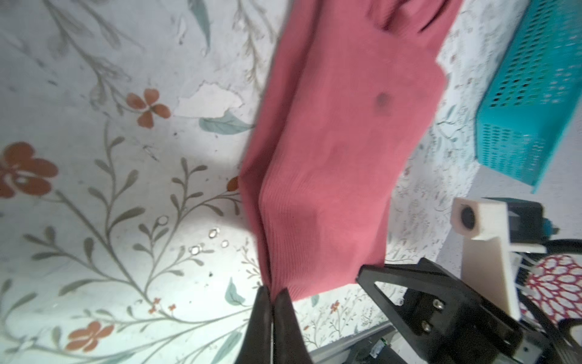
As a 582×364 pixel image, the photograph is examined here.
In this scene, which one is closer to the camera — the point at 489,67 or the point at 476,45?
the point at 476,45

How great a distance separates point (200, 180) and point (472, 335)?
0.231m

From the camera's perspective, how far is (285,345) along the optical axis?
60mm

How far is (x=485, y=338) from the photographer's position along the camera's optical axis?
152 mm

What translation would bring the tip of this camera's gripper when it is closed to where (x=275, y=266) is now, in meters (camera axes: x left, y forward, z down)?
(-0.001, 0.023, -0.005)

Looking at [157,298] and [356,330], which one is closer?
[157,298]

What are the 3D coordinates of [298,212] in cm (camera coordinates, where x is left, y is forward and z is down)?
(-1.5, 12.9, 1.9)

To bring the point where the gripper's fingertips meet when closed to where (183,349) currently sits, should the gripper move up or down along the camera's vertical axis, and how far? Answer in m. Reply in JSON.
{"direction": "down", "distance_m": 0.052}

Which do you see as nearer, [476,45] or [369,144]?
[369,144]

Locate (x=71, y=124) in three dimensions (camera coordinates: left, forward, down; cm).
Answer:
(7.5, 7.5, -1.9)

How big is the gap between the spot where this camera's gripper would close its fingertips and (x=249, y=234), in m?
0.049

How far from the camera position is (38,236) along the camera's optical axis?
7.8 centimetres

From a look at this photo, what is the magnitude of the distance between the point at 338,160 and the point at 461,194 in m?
0.566

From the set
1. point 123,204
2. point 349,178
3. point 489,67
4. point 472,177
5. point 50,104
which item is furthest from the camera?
point 472,177

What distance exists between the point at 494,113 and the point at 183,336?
527mm

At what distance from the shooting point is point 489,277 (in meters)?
0.171

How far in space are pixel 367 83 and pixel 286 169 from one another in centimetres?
7.0

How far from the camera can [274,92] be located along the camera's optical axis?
0.114 meters

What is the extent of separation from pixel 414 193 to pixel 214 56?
0.328 metres

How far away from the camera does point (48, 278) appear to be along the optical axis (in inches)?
3.25

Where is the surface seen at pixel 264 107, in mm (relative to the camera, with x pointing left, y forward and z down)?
(6, 114, -38)

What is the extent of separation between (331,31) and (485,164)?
57.8 cm

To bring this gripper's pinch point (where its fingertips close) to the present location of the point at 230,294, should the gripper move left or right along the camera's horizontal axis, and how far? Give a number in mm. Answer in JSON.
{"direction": "left", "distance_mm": 30}

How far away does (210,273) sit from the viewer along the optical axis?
12.8 cm

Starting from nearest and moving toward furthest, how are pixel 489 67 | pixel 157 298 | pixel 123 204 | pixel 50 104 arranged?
pixel 50 104 < pixel 123 204 < pixel 157 298 < pixel 489 67

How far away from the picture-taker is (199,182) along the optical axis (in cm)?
10.8

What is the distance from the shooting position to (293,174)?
0.395 feet
